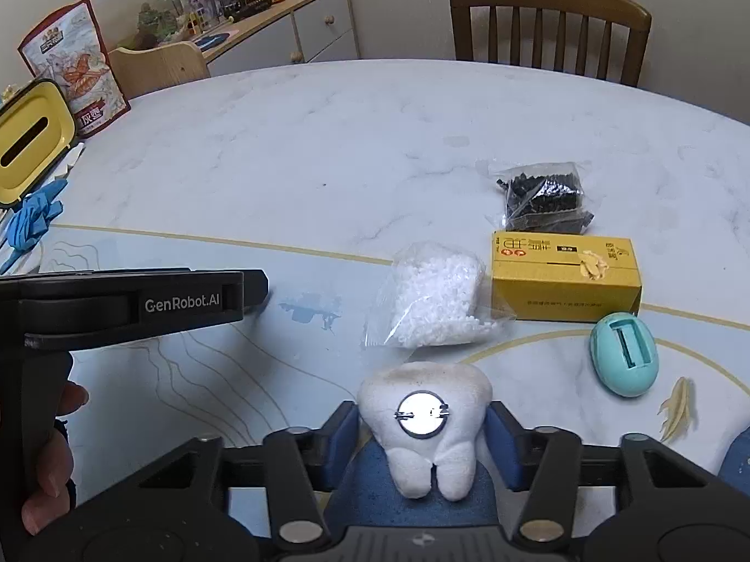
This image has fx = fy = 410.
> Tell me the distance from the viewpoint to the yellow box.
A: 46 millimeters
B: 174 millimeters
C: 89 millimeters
B
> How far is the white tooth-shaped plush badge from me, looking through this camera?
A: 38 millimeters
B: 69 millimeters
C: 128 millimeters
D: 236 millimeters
C
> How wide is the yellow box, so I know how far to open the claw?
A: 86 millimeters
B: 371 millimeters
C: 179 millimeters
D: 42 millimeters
D
